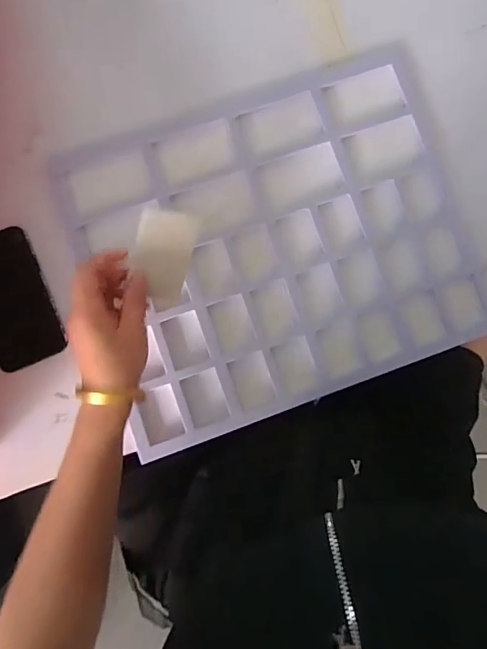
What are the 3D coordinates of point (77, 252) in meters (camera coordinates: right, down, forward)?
(-0.184, -0.083, 0.510)

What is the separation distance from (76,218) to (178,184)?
121 millimetres

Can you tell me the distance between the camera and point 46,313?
516mm

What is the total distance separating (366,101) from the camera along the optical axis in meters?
0.491

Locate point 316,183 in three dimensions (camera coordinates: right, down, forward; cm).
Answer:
(8.3, -16.3, 50.1)

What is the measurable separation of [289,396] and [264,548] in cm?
14.9

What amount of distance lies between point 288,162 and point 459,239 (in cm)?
21.7

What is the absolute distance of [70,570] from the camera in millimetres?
393

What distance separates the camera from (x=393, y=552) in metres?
0.495

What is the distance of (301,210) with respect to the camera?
50.1 centimetres

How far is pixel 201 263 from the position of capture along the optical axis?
0.503 metres

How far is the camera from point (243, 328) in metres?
0.512

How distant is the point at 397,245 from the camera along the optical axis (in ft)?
1.681

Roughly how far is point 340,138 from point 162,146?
20.4 cm

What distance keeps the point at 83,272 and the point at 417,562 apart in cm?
42.5

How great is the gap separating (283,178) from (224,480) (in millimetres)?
336

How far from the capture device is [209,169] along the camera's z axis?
507 millimetres

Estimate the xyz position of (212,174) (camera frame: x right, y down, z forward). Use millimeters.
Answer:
(-36, -174, 507)
